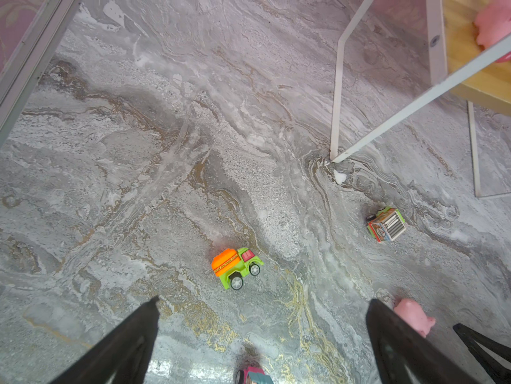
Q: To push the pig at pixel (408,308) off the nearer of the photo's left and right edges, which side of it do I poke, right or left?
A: left
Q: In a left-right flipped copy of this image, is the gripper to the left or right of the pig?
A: right
